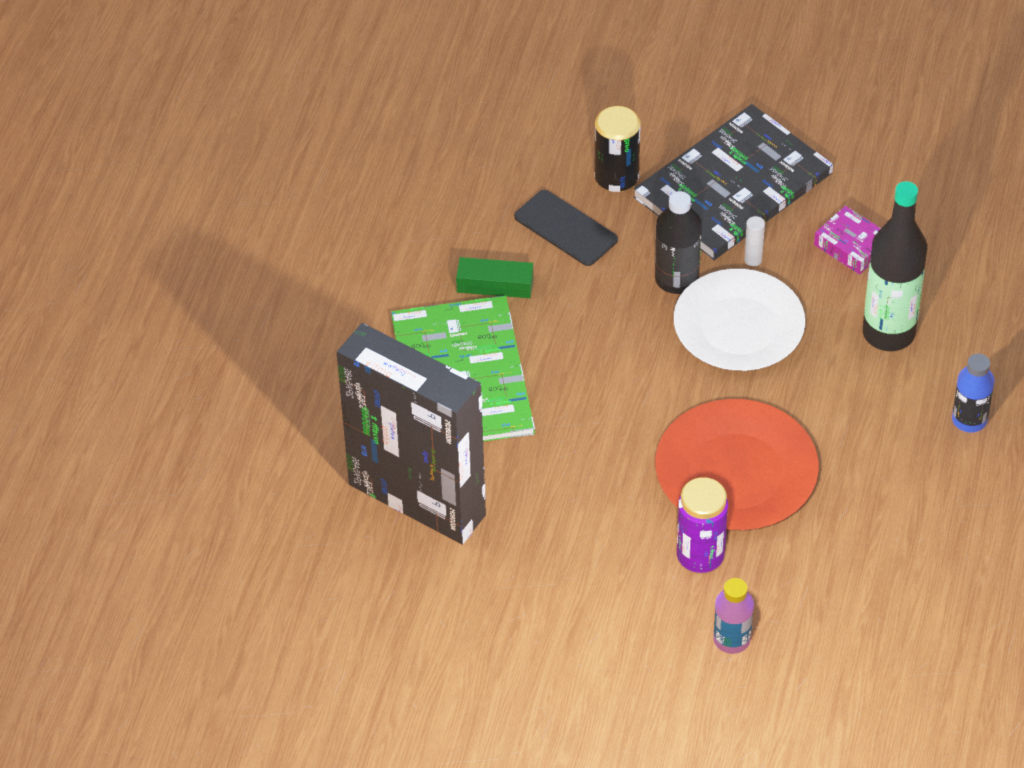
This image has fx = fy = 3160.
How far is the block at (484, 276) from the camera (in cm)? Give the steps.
Actual span ≈ 10.7 cm
Edge pixels: (457, 274), (532, 280)
Span in the image = √((532 − 457)² + (280 − 274)²) = 75 px
Distance = focal length × actual span / span in the image = 3160 × 10.7 / 75 = 450.8 cm
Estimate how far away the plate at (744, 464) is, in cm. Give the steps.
Actual span ≈ 22.0 cm
Edge pixels: (664, 432), (810, 492)
Span in the image = √((810 − 664)² + (492 − 432)²) = 158 px
Distance = focal length × actual span / span in the image = 3160 × 22.0 / 158 = 440.0 cm
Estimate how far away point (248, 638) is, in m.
4.182
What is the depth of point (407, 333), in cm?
448.0
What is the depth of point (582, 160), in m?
4.696
